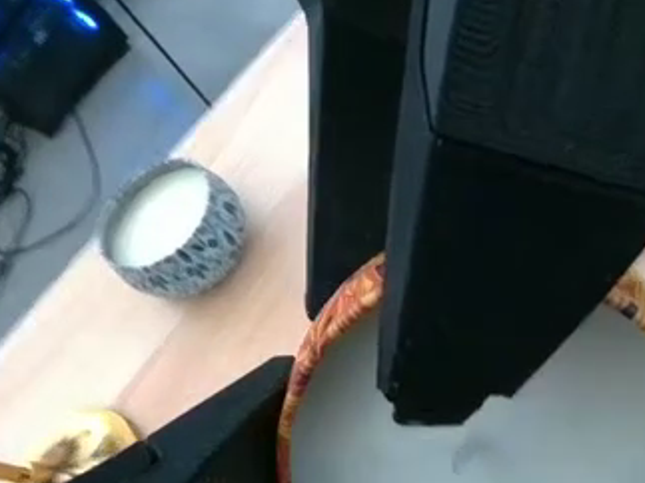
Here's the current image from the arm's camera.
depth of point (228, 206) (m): 0.298
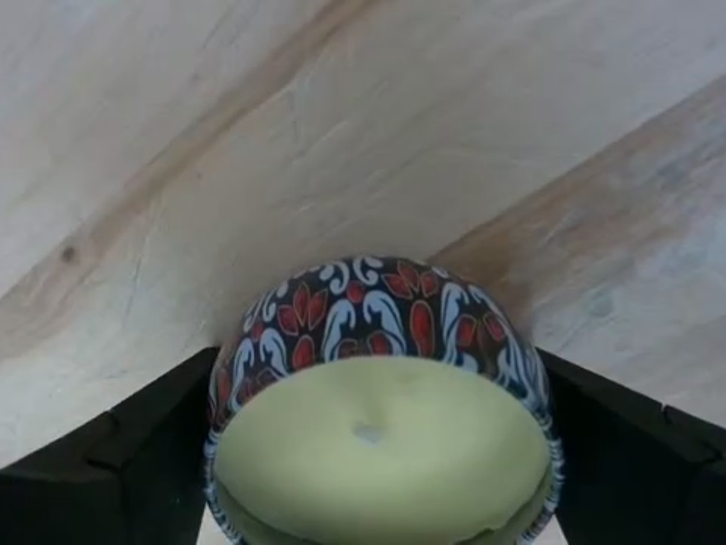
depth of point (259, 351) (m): 0.075
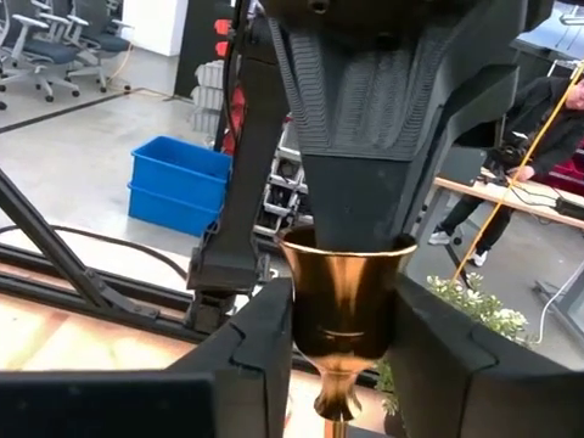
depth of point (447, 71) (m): 0.087
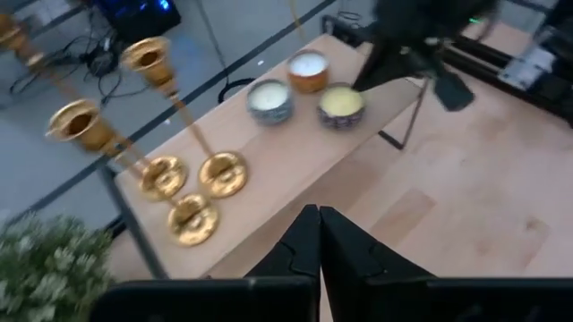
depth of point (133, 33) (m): 2.124
